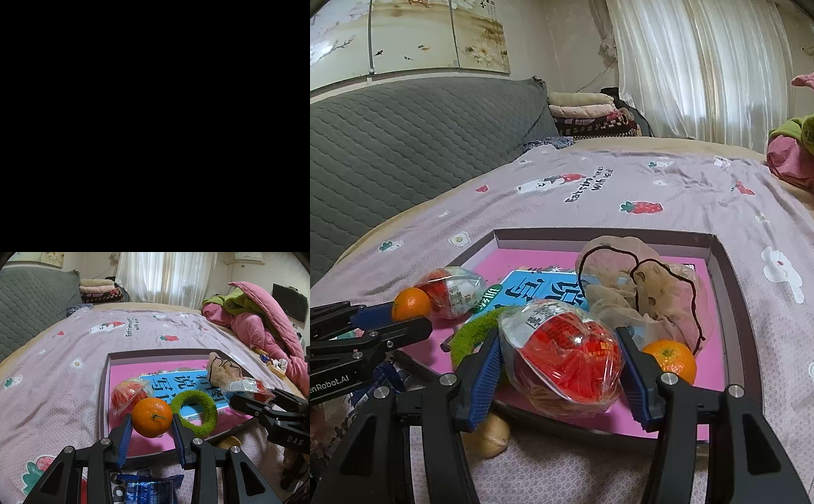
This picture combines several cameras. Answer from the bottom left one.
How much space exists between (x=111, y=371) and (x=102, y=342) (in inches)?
6.38

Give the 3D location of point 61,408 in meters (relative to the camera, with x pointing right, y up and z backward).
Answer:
(-0.156, -0.049, -0.166)

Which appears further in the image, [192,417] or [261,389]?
[192,417]

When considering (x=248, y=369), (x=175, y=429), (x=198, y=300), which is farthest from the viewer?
(x=198, y=300)

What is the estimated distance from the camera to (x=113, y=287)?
139.3 cm

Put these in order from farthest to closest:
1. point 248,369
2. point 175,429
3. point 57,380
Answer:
point 248,369 → point 57,380 → point 175,429

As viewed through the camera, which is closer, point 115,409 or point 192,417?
point 115,409

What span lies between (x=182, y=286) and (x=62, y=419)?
3045mm

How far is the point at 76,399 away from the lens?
187 mm

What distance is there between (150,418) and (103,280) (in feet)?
6.40

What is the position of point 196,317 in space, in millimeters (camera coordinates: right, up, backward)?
(292, 434, -799)

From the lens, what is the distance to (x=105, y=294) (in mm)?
1386

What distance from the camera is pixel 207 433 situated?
0.14 meters

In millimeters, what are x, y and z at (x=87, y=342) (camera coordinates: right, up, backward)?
(-214, 117, -353)

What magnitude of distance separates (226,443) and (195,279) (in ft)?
10.39

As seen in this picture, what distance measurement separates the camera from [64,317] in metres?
0.84

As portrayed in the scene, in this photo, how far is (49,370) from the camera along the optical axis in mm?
225

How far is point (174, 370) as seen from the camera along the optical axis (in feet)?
0.90

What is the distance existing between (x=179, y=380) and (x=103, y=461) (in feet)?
0.69

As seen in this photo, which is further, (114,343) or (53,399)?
(114,343)

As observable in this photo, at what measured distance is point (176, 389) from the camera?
223 mm

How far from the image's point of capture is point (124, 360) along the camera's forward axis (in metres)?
0.28

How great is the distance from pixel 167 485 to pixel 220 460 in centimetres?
6.1
